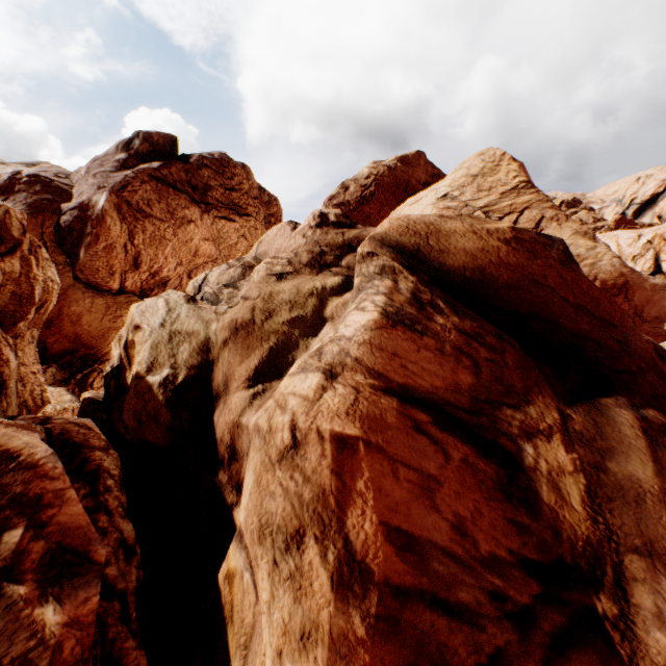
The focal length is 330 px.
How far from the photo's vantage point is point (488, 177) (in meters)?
37.0

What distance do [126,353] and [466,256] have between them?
30.5 ft

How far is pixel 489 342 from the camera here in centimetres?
596

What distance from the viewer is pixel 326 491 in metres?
3.54

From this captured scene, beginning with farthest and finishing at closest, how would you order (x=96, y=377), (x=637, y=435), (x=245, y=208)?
(x=245, y=208) → (x=96, y=377) → (x=637, y=435)

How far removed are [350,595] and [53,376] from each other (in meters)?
25.5

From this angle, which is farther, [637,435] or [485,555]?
[637,435]

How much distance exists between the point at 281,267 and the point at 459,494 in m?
7.45

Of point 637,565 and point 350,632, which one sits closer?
point 350,632

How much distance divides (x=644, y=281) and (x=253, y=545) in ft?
117

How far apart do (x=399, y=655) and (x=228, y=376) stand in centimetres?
554

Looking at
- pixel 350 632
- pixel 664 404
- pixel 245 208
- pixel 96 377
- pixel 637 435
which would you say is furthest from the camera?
pixel 245 208

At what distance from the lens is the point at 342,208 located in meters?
54.6

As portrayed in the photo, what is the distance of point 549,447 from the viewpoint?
200 inches

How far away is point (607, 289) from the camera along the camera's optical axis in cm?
2747

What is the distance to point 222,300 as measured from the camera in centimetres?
1132

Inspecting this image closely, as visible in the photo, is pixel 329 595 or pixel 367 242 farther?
pixel 367 242

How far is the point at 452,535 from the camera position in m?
3.85

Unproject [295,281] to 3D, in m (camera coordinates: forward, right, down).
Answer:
(8.61, -0.98, -1.33)

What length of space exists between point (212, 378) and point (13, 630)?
518 cm

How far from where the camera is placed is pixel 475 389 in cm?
555

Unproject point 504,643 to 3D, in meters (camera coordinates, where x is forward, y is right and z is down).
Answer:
(3.50, 1.80, 3.26)

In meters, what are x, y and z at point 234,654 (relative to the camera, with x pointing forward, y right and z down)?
(4.70, -1.39, 4.53)
